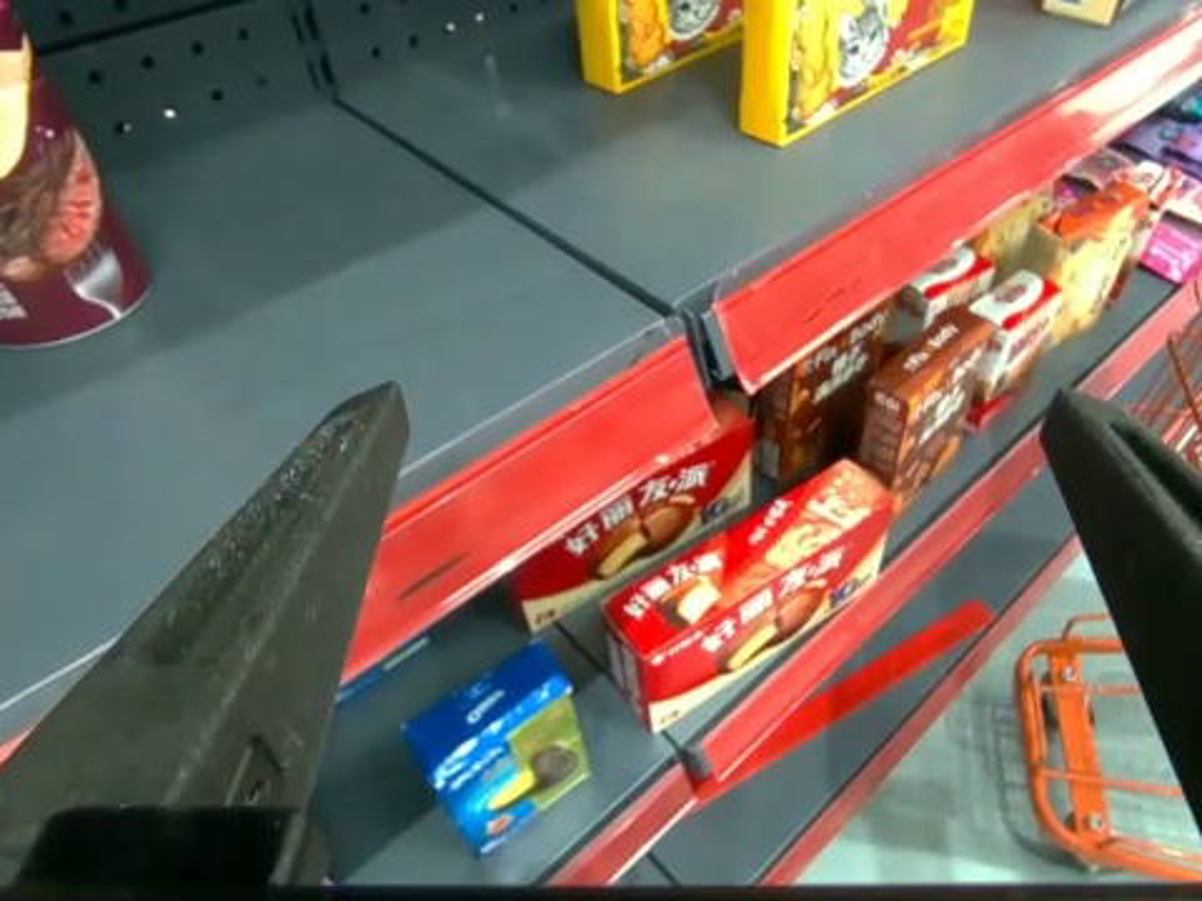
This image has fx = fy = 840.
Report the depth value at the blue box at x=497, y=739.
around 49 centimetres
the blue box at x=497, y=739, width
around 9 centimetres
